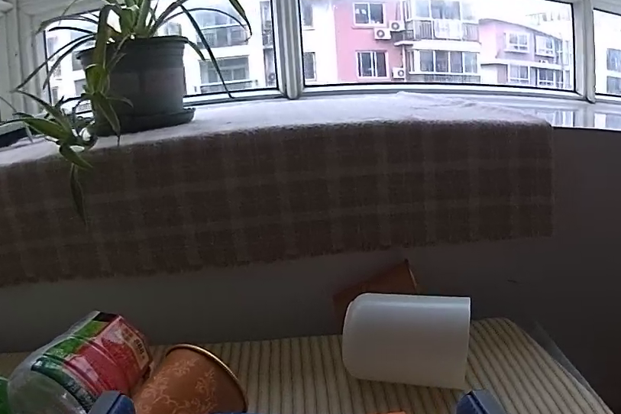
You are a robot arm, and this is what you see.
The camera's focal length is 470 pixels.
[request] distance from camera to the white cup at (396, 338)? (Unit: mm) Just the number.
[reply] 340
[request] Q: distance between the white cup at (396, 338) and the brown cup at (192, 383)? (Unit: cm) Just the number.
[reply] 15.1
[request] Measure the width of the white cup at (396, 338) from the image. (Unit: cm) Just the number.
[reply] 9.4
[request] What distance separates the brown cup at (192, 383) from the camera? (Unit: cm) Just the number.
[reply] 29.0
